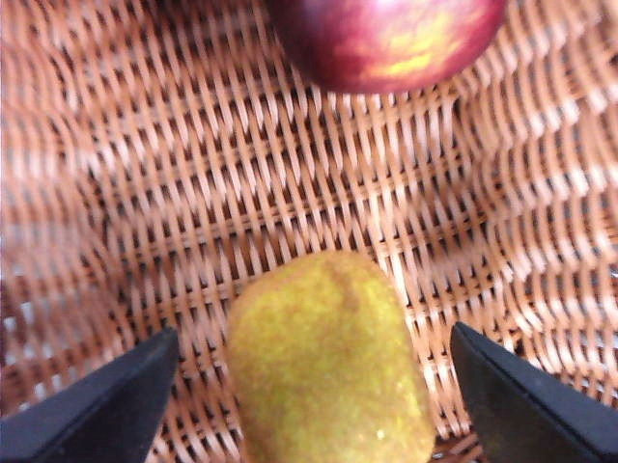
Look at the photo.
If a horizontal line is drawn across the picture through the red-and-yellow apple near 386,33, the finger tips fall below it.
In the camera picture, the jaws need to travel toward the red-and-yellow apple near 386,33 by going up.
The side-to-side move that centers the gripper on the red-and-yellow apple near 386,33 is 0.016 m to the right.
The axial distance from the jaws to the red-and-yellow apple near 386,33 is 0.010 m.
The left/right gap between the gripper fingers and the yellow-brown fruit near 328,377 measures 0.002 m to the right.
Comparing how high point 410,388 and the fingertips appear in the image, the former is lower.
